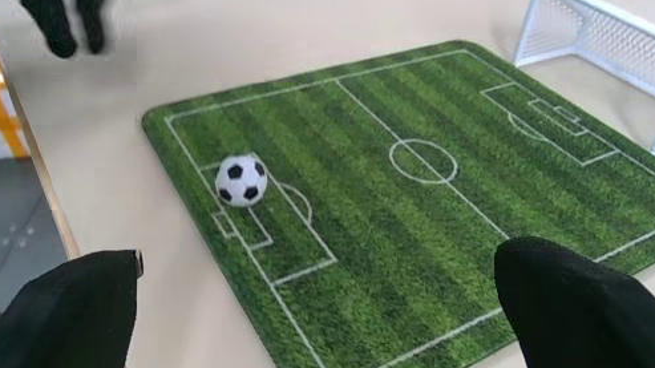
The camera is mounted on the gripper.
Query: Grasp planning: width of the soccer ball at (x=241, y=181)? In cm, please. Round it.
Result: 2
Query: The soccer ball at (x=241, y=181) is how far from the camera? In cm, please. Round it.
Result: 23
